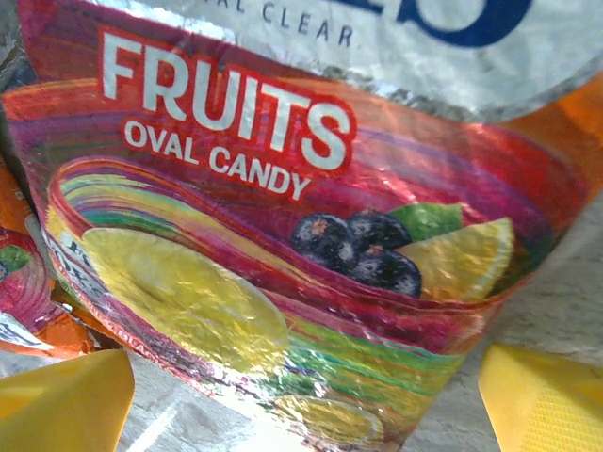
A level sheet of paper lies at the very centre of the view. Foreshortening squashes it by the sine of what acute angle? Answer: about 52 deg
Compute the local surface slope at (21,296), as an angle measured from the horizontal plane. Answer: about 32 deg
